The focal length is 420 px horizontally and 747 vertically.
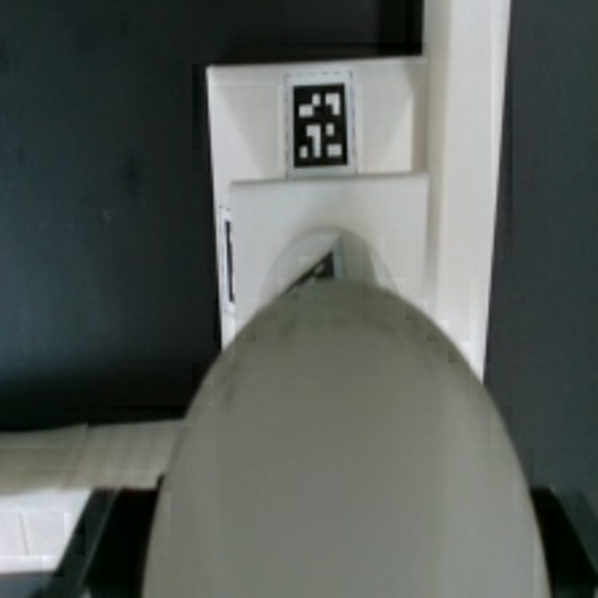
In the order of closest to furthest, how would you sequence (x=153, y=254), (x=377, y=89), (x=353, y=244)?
1. (x=353, y=244)
2. (x=377, y=89)
3. (x=153, y=254)

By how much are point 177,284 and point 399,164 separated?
9.9 centimetres

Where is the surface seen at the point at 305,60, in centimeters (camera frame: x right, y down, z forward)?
(0.1, -5.4, 17.2)

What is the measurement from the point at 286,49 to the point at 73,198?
9.6cm

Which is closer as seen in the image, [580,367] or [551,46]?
[551,46]

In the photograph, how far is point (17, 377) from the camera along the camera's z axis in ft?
0.628

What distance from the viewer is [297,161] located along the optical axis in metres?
0.156

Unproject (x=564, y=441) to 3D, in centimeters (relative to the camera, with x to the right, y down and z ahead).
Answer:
(13.0, 4.1, 21.1)

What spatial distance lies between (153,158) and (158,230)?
0.017m

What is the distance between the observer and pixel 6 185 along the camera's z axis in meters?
0.176

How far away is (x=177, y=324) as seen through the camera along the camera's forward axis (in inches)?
7.51

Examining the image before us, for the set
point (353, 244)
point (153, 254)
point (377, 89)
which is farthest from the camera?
point (153, 254)

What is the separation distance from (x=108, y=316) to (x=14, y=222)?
0.140 ft

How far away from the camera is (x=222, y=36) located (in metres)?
0.169

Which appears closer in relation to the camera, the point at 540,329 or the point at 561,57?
the point at 561,57

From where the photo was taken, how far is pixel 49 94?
0.170 m

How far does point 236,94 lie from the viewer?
162 mm

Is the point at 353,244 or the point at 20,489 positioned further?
the point at 20,489

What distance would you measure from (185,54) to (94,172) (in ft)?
0.156

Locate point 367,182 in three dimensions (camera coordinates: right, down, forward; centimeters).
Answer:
(1.8, -1.8, 11.8)

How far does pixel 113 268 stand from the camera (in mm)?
184

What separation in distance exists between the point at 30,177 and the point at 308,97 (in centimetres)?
11.7

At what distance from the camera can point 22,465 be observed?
18.2cm
